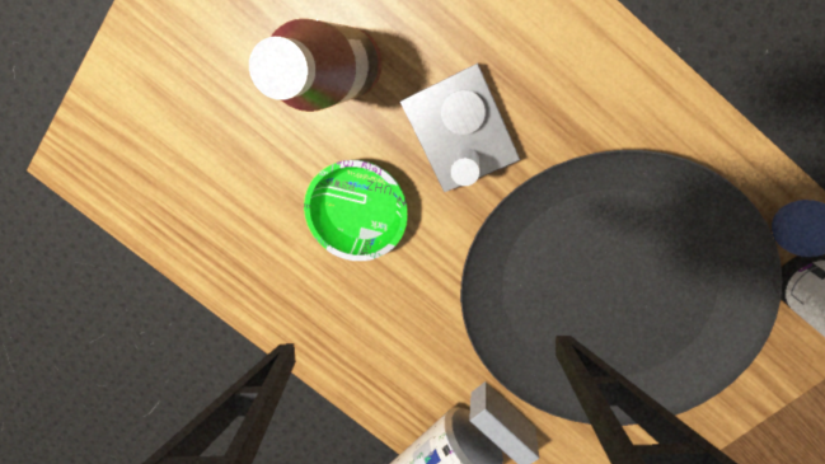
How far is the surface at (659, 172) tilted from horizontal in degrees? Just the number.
26
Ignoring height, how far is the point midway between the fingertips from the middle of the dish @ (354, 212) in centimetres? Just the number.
9.7
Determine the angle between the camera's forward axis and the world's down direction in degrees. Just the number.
22
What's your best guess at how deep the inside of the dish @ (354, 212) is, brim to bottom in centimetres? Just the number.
1.9
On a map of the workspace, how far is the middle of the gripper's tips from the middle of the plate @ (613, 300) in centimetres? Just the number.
16.2
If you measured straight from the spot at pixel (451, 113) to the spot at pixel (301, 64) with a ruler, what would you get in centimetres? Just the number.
13.1
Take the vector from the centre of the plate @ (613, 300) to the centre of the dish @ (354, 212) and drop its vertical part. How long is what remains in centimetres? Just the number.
21.0
